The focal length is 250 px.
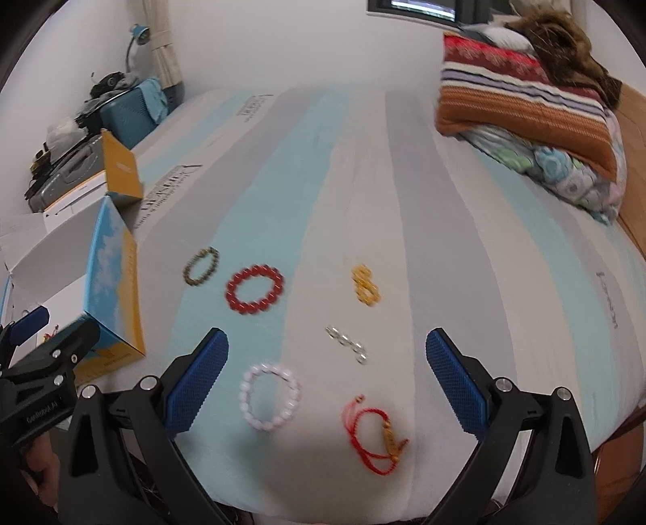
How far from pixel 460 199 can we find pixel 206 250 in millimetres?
482

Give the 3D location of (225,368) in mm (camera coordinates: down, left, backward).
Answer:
(116, 115, -241)

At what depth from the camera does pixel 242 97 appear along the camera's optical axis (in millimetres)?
868

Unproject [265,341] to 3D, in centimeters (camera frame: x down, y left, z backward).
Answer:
(8.7, 7.2, -26.4)

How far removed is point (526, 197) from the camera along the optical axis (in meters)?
0.496

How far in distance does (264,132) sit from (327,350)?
667 millimetres

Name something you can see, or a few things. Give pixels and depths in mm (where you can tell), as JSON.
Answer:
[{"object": "striped mattress", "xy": [363, 161], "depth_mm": 537}, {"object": "red bracelet", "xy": [254, 289]}]

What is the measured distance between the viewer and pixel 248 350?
0.256m

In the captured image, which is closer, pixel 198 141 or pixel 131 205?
pixel 131 205

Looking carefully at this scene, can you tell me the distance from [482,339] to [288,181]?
1.416ft

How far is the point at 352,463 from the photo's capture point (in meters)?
0.182

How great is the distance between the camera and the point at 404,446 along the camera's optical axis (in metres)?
0.190

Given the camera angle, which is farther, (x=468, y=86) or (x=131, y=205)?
(x=468, y=86)

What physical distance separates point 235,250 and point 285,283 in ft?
0.329

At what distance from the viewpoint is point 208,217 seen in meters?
0.399

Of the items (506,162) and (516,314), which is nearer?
(516,314)

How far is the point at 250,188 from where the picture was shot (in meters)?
0.459

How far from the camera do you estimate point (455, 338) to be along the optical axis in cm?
26.3
